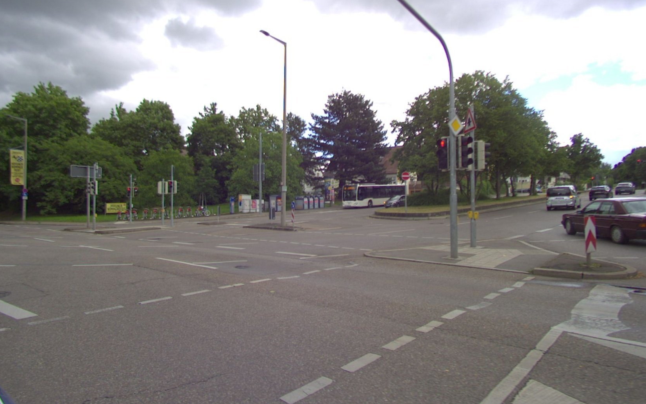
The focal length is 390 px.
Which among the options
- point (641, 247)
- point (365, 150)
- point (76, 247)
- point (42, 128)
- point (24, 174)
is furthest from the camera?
point (365, 150)

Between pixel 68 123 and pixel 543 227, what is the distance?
51.6 m

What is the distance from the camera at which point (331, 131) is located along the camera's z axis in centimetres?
6026

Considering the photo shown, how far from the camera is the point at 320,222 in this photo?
2574 centimetres

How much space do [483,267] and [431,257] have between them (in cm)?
160

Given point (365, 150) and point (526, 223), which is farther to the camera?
point (365, 150)

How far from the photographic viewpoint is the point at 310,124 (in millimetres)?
67173

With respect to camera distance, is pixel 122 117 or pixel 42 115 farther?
pixel 122 117

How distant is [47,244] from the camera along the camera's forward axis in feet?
44.7

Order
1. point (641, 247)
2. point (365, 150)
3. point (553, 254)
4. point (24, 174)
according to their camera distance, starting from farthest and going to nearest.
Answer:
point (365, 150), point (24, 174), point (641, 247), point (553, 254)

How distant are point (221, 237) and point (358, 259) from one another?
343 inches

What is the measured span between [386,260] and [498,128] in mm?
25688

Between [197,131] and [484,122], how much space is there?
42750mm

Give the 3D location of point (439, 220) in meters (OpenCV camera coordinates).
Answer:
(6.82, 1.05, 23.40)

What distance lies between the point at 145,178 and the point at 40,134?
15.2m

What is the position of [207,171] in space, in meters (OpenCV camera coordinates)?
(-17.43, -4.47, 57.84)

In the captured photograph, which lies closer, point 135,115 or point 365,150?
point 135,115

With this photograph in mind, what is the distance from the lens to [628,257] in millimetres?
9306

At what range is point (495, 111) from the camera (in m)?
36.1

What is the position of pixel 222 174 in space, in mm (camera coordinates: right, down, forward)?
(-16073, -4287, 61225)

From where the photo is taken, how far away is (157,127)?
5289 centimetres

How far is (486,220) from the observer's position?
21.0m

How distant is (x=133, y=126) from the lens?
56451mm
